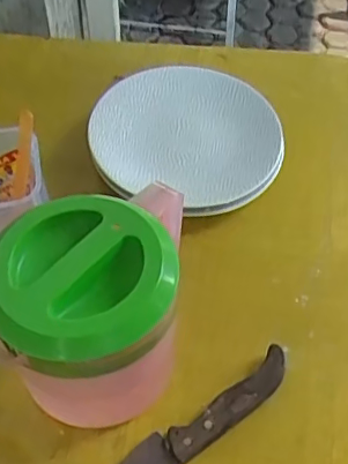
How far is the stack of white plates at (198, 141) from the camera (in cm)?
70.1
